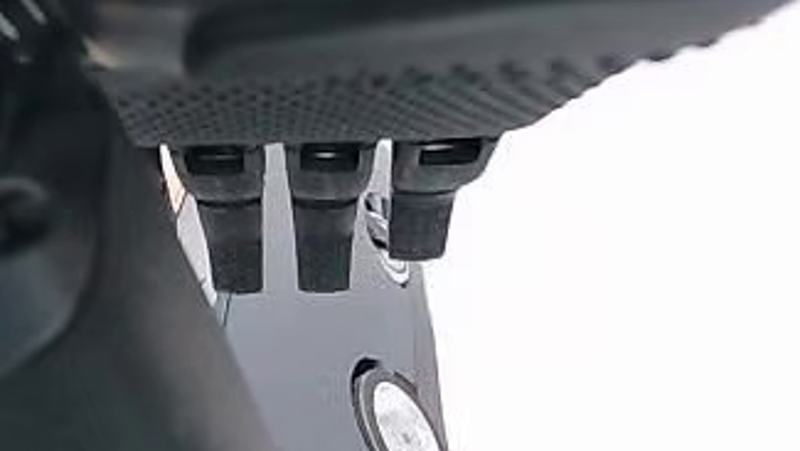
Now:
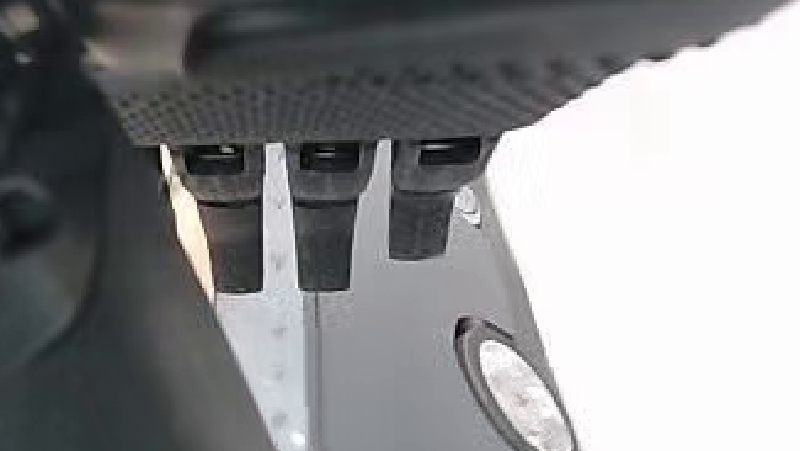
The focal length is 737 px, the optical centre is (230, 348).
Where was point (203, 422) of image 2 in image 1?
on the gripper
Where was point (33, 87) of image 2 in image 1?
on the gripper
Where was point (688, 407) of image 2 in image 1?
out of view
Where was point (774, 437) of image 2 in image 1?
out of view
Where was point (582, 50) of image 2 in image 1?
on the gripper
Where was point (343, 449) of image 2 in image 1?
out of view
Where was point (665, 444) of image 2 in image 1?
out of view
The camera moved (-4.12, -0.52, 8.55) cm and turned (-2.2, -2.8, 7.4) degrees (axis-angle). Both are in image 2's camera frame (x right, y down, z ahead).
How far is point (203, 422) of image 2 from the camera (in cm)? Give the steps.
In image 1: it moves with the camera, so can't triangulate
Estimated depth ~ 6.6 cm
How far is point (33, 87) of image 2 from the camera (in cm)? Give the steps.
In image 1: it moves with the camera, so can't triangulate
Estimated depth ~ 5.3 cm
